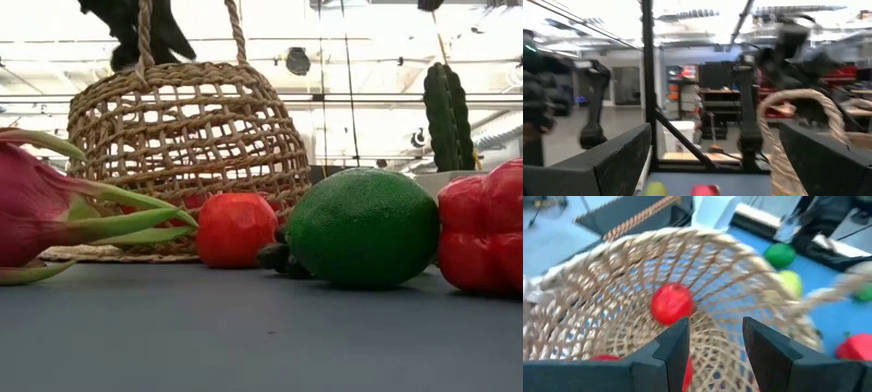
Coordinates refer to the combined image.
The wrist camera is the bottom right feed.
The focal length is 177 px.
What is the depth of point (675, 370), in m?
0.072
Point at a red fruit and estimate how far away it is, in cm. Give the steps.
Position in the image: (671, 302)
Edge pixels: (650, 312), (690, 294)
Apparent size = sqrt((690 - 650)**2 + (312 - 294)**2) = 44 px
Actual size ~ 8.1 cm
Depth = focal length * actual size / apparent size = 177 * 8.1 / 44 = 32.6 cm
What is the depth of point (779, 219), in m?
0.691
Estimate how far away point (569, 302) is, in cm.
23.8
